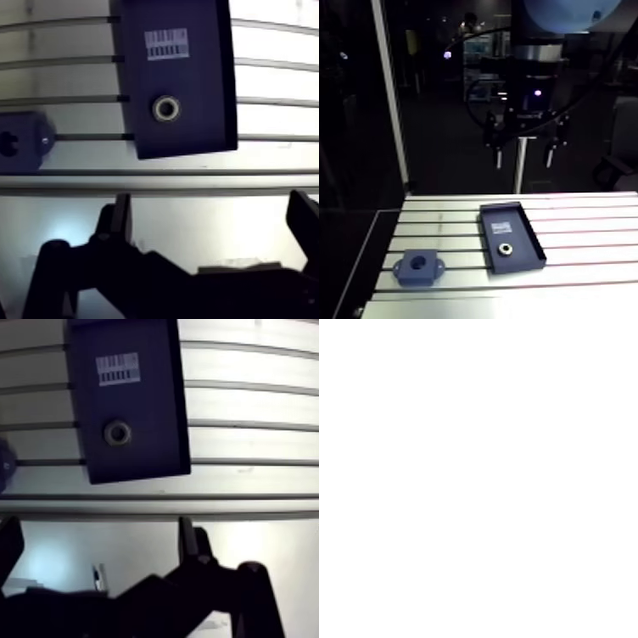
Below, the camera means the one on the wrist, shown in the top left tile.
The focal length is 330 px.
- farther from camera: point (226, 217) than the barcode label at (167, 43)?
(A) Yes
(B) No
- (A)
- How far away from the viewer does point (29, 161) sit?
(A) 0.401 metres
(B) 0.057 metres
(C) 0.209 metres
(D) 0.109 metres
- (A)
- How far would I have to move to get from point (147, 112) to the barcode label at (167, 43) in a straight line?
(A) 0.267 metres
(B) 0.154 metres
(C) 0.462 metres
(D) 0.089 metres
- (D)
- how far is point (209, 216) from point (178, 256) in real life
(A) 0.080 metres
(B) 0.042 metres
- (A)
